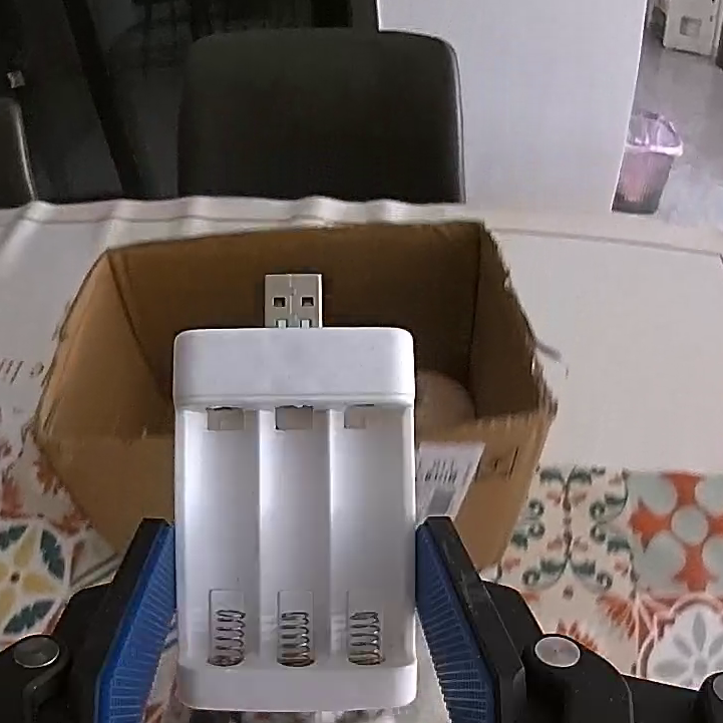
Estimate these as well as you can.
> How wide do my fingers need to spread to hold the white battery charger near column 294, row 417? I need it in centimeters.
4.5 centimeters
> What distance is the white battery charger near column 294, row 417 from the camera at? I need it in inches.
4.7 inches
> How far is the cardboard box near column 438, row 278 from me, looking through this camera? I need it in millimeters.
367 millimeters
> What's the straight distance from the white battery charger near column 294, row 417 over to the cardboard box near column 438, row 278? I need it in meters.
0.273 meters
